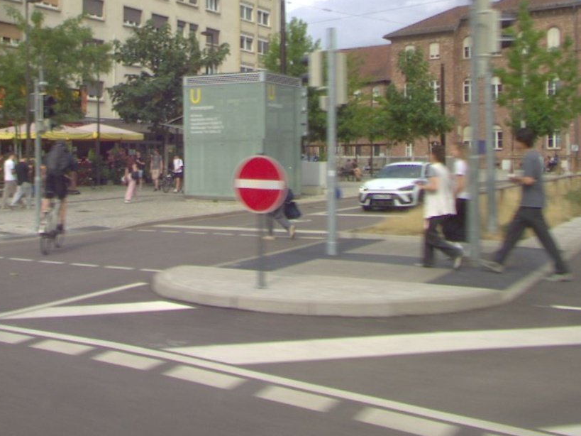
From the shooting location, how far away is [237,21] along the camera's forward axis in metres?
62.4

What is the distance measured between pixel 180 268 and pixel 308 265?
6.50 ft

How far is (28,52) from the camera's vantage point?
82.1 ft

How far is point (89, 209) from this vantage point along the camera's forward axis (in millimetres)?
22254

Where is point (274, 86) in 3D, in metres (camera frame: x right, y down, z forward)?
(-0.59, -4.42, 24.48)

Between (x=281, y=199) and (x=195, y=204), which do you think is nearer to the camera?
(x=281, y=199)

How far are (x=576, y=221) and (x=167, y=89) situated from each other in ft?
73.2

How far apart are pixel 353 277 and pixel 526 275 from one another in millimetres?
2236

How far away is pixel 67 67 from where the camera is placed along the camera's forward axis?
2579 centimetres

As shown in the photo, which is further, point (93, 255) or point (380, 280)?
point (93, 255)

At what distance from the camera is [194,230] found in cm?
1614

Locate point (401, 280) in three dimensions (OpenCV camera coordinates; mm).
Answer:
(1329, 731, 9327)

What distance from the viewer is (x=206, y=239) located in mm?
14060

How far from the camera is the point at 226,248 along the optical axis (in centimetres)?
1269

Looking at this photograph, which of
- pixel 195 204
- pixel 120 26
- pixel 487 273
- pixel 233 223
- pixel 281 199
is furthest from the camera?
pixel 120 26

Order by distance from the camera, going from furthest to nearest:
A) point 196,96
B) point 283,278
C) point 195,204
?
point 196,96 > point 195,204 > point 283,278

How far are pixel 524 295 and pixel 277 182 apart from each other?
3.13 metres

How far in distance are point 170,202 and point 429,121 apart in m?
26.4

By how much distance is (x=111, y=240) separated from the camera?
1410cm

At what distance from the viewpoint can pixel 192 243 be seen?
13.4 m

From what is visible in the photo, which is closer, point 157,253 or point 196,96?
point 157,253

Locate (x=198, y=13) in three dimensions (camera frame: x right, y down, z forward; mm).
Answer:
(-7636, -16422, 57110)

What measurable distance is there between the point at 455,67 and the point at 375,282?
77249 millimetres
